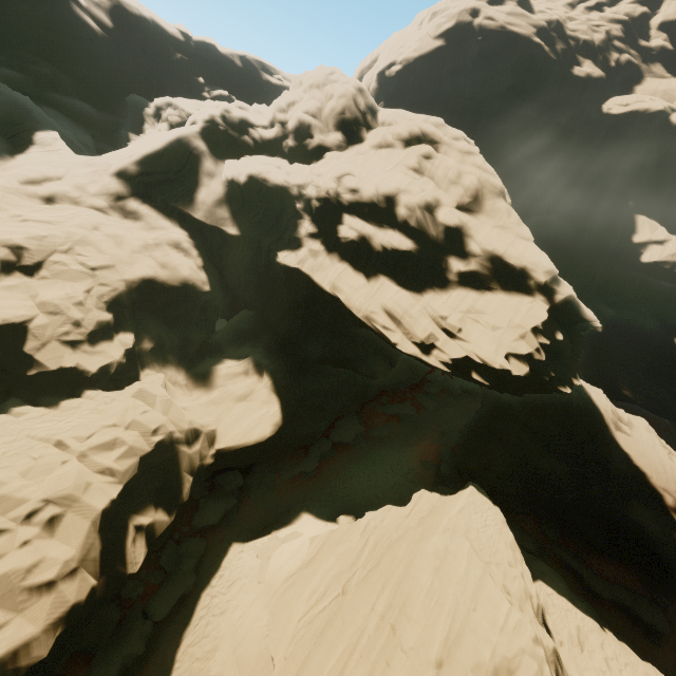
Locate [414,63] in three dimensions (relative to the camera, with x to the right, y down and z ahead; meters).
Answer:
(13.64, -48.83, 60.22)

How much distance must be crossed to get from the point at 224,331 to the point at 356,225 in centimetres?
1290

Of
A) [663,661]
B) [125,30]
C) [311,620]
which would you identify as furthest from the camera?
[125,30]

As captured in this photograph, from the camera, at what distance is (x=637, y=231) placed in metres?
49.6

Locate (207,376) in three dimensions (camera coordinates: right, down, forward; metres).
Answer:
(-8.85, 2.61, 22.92)

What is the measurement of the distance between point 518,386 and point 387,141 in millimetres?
22109

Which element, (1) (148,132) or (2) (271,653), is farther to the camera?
(1) (148,132)

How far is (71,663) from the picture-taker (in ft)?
43.5

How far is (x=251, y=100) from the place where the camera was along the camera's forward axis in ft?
186

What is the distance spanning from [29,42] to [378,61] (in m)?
57.8

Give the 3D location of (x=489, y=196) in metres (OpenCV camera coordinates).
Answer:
(11.04, -10.27, 24.61)

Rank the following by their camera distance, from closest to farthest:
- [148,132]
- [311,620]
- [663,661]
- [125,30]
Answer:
[311,620] < [663,661] < [148,132] < [125,30]

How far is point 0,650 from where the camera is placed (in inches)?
405

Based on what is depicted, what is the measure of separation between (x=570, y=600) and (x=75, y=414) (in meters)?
25.5

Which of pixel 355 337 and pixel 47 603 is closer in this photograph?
pixel 47 603

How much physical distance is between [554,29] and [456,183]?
5884cm

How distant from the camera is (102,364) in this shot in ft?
58.6

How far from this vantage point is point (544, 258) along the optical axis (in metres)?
21.7

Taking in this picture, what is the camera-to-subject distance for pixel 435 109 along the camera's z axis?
62.0 meters

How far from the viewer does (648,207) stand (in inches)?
2056

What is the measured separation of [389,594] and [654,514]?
21.9 metres

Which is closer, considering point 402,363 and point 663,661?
point 663,661

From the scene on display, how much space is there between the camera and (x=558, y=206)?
184 feet
